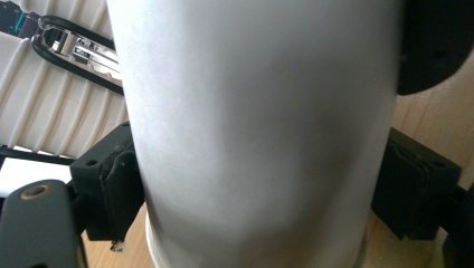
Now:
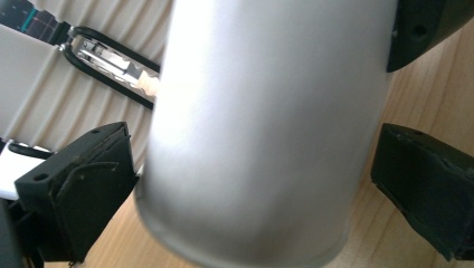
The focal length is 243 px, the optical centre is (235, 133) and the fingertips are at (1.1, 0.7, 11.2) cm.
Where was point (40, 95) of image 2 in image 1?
[12, 92]
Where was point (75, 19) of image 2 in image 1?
[41, 8]
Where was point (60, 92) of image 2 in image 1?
[33, 87]
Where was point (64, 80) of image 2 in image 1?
[35, 75]
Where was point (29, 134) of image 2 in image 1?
[5, 133]
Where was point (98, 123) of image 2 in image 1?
[78, 118]
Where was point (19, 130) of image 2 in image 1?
out of view
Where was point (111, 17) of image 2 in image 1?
[79, 3]
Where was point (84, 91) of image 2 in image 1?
[59, 85]
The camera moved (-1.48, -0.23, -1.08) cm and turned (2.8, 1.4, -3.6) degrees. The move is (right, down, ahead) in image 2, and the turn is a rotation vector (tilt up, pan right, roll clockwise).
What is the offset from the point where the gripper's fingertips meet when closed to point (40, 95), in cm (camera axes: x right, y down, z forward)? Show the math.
Same point in image 1: (12, 92)
Lens distortion: small
Without the rotation = (12, 92) rotated by (-2.8, -1.4, 3.6) degrees = (6, 89)
Parallax in x = 6 - 40 = -34 px
Pixels from centre = 6 - 235 = -229 px
Depth = (focal length * move right - pixels from centre * move ahead) / parallax = (243 * (-1.48) - (-229) * (-1.08)) / (-34) = (-359.64 - 247.32) / (-34) = -606.96 / (-34) = 17.9 cm
Right of the camera = (x - centre x) * depth / focal length = (40 - 235) * 17.9 / 243 = -14.4 cm
Down from the camera = (y - centre y) * depth / focal length = (95 - 133) * 17.9 / 243 = -2.8 cm
Offset = (right, down, depth) - fingertips = (-14.4, -2.8, 17.9) - (1.1, 0.7, 11.2) = (-15.5, -3.5, 6.7) cm
Would the fingertips close on that exact spot? no
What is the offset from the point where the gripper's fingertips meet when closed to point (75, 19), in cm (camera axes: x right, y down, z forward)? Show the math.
Same point in image 1: (41, 8)
Lens distortion: small
Without the rotation = (41, 8) rotated by (-2.8, -1.4, 3.6) degrees = (44, 8)
Parallax in x = 44 - 75 = -31 px
Pixels from centre = 44 - 235 = -191 px
Depth = (focal length * move right - pixels from centre * move ahead) / parallax = (243 * (-1.48) - (-191) * (-1.08)) / (-31) = (-359.64 - 206.28) / (-31) = -565.92 / (-31) = 18.3 cm
Right of the camera ~ -12.2 cm
Down from the camera ~ -8.7 cm
Offset = (right, down, depth) - fingertips = (-12.2, -8.7, 18.3) - (1.1, 0.7, 11.2) = (-13.3, -9.4, 7.1) cm
Would the fingertips close on that exact spot? no
